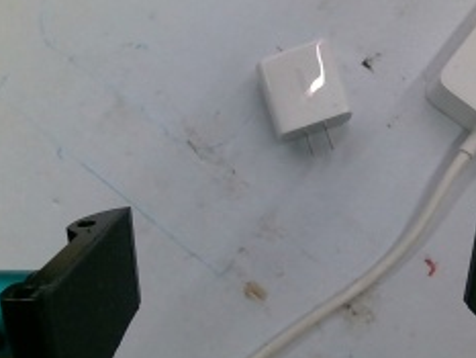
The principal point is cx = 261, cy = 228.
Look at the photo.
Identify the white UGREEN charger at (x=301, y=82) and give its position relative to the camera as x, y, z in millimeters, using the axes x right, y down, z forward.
(24, -86, 262)
